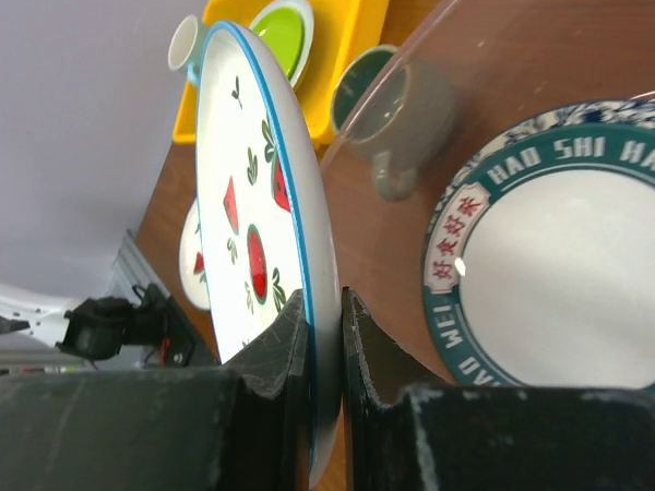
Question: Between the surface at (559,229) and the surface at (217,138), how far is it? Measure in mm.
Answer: About 227 mm.

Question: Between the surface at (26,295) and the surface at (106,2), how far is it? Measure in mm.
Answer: About 491 mm.

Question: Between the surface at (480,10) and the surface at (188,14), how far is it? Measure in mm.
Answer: About 592 mm.

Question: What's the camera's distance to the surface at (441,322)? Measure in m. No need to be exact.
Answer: About 0.32 m.

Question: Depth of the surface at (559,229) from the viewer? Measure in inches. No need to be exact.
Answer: About 11 in.

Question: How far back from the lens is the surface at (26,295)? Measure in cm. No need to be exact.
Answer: About 59 cm.

